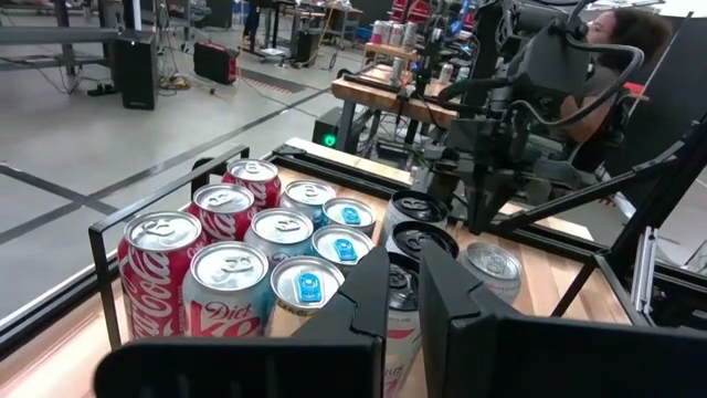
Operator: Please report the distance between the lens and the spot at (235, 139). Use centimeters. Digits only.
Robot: 305.4
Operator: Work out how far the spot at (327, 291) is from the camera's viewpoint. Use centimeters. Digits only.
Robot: 24.5
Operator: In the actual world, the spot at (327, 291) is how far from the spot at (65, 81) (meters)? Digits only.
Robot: 4.321
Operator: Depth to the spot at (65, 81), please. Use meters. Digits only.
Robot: 3.362
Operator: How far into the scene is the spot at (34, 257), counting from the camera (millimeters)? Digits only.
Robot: 1538
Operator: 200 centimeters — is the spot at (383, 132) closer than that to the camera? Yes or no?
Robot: No.
